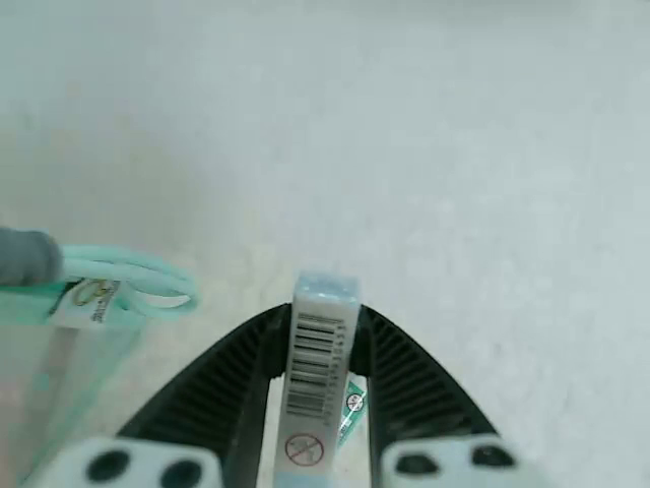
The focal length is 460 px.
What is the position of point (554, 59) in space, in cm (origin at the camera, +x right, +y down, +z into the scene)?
(15.6, -13.2, 32.9)

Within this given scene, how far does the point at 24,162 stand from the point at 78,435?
18.3 cm

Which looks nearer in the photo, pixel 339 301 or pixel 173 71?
pixel 339 301

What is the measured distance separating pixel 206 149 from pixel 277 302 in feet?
0.38

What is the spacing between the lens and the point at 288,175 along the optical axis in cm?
31.4

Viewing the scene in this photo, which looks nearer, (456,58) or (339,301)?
(339,301)

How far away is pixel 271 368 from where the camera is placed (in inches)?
4.69

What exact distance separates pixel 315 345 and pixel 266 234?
19.0 centimetres

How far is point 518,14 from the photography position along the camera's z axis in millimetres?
333

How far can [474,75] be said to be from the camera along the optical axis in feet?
1.07

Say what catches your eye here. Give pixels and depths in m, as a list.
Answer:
- white stick (316, 377): 0.128 m

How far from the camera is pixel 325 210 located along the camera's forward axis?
12.23 inches

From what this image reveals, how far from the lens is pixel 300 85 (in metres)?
0.32

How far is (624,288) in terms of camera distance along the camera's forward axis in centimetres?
30.7

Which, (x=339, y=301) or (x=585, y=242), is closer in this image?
(x=339, y=301)

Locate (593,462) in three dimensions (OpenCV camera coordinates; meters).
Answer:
(0.163, 0.138, 0.290)

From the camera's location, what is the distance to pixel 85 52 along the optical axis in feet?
1.06

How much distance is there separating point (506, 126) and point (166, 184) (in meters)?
0.24
